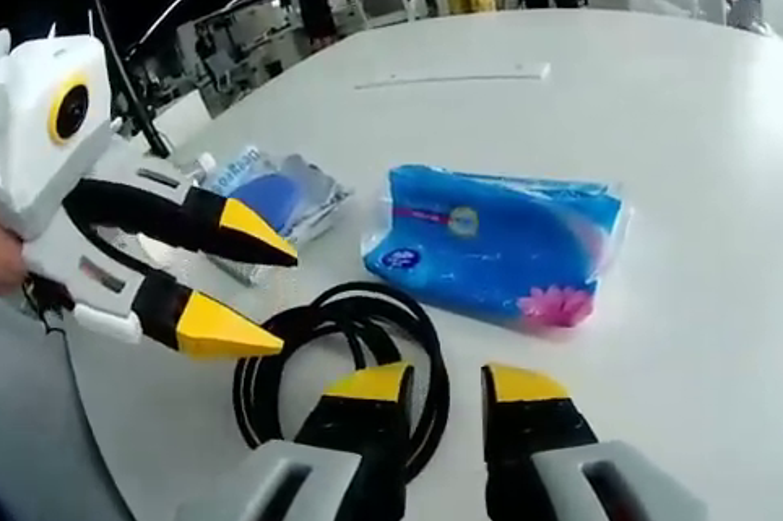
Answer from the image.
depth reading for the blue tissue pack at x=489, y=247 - 18.6cm.
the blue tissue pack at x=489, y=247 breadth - 7.5cm.
